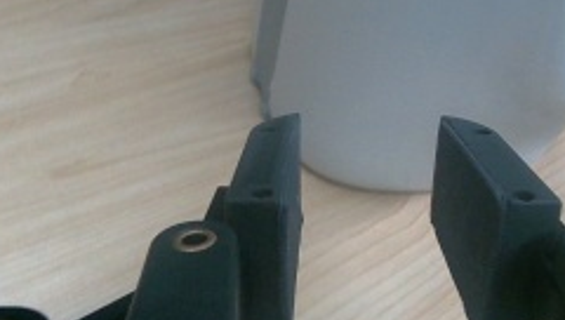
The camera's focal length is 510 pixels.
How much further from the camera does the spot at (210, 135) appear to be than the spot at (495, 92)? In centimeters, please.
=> ~6.3cm
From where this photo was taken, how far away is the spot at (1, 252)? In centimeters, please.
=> ~21.9cm
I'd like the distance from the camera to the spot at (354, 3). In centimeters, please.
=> ~20.3cm
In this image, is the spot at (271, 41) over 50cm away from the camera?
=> no
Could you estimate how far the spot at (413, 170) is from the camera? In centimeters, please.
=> ~26.0cm
